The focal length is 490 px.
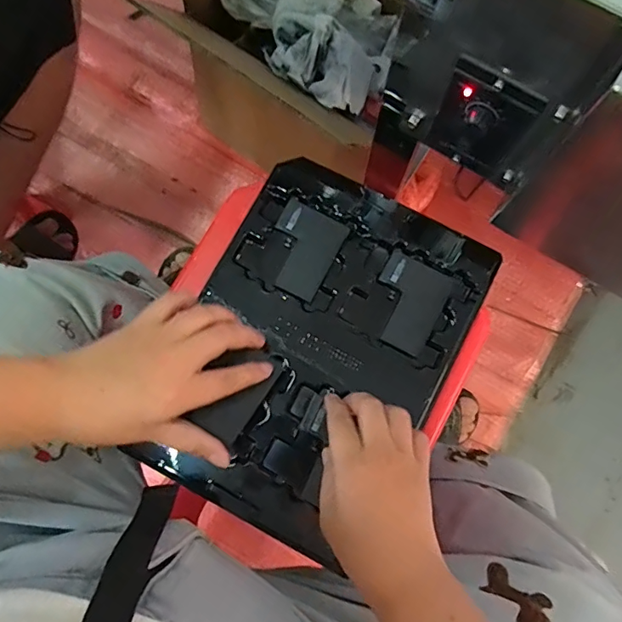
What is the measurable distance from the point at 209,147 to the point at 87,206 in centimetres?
29.4

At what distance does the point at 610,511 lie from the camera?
0.924 m

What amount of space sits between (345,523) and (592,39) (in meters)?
0.305

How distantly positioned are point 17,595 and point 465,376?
1.278ft

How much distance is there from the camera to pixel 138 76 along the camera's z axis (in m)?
1.065

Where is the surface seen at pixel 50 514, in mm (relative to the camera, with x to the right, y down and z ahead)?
(-186, 145, 350)

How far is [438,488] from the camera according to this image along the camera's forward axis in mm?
552

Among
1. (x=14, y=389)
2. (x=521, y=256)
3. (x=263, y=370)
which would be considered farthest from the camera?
(x=521, y=256)

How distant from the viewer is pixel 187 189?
110.1 centimetres

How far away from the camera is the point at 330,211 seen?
437mm

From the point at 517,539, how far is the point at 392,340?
0.247m

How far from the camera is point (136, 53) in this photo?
107.5 centimetres

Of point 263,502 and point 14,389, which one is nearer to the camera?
point 14,389

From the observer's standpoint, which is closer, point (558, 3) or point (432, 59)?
point (558, 3)

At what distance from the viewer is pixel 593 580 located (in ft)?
1.452

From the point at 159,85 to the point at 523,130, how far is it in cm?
97.3

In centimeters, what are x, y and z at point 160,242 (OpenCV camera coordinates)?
(-31.7, -14.4, 103.4)

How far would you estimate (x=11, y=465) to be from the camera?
36.9 centimetres

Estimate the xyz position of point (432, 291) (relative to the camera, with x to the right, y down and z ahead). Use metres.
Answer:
(0.105, -0.016, 0.423)

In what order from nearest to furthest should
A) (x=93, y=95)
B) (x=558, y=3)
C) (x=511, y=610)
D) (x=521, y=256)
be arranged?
(x=558, y=3) → (x=511, y=610) → (x=521, y=256) → (x=93, y=95)

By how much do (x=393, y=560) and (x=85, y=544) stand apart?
0.207 m

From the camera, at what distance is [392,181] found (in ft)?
1.608

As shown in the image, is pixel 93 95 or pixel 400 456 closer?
pixel 400 456
